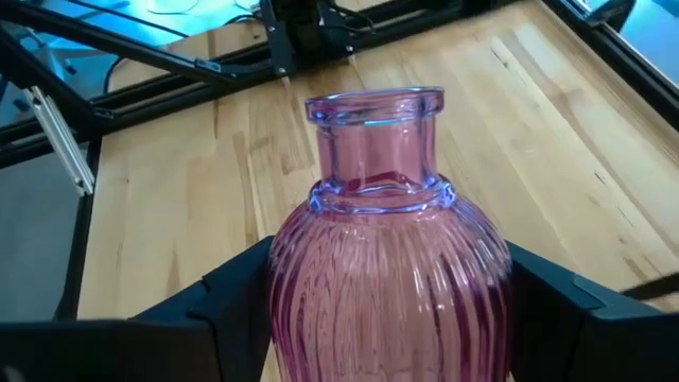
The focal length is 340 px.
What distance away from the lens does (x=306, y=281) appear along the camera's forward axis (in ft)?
0.21

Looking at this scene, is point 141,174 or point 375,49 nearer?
point 141,174

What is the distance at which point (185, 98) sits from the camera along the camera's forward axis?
54.2 centimetres

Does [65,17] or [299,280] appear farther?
[65,17]

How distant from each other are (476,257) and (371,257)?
0.03 meters

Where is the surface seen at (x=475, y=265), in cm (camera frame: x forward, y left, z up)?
(7.1, -2.7, -1.5)

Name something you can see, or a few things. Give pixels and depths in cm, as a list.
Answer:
- ribbed pink vase (392, 264): 6.2 cm

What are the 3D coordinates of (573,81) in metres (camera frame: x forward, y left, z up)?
(0.444, -0.296, 0.143)

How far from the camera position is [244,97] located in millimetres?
536

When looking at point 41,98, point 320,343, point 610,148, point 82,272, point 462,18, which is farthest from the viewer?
point 462,18

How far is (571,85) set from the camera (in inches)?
17.39

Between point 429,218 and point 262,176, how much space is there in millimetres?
407

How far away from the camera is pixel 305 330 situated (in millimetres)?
64

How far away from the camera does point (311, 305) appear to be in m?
0.06

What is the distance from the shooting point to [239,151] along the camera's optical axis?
1.586ft

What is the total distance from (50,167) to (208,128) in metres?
0.26

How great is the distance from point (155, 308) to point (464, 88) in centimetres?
48.2

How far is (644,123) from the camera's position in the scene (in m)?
0.40
